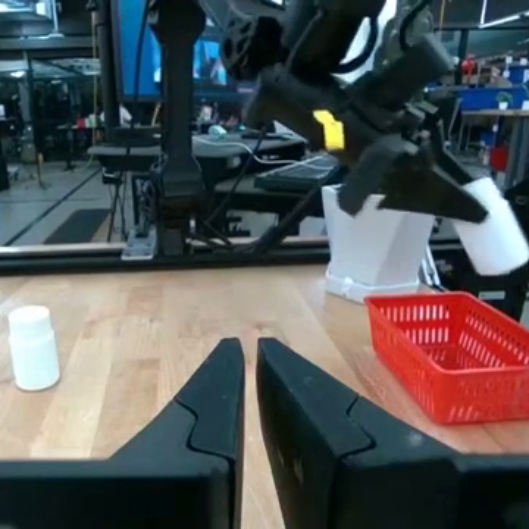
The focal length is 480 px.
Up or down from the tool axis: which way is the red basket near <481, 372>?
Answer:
down
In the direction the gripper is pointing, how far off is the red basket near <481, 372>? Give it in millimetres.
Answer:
216 millimetres
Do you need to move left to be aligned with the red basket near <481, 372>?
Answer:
no
